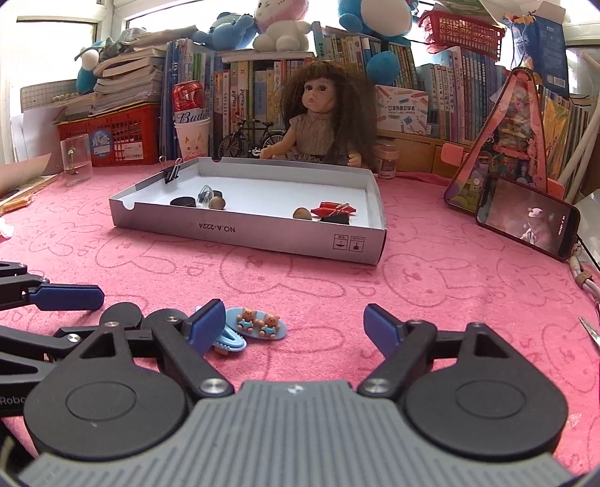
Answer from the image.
In the depth comparison of the blue bear hair clip at <258, 325> and the point at <534, 264>, the closer one is the blue bear hair clip at <258, 325>.
The scene depth at the point at <195, 72> is 21.0 in.
The camera sees the point at <455, 267> at a depth of 9.7 in.
Between the blue bear hair clip at <258, 325> and the point at <309, 114>, the distance is 16.8 in.
From where the picture was taken, the point at <309, 114> is about 18.9 in away.
